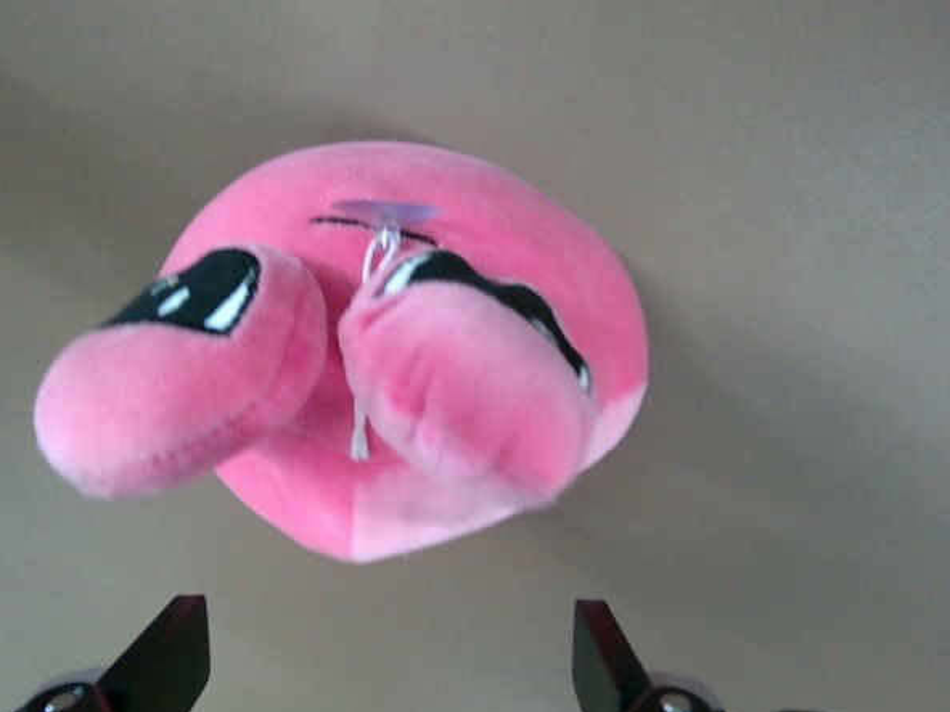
Operator: For a straight-on approach to the toy at (401, 405), what lateral and vertical repositioning does the gripper need first, in centimetres?
Robot: Right 0.4 cm, up 6.2 cm.
Operator: what is distance of the toy at (401, 405) to the camera
(Unit: centimetres)
Robot: 11.0 cm.
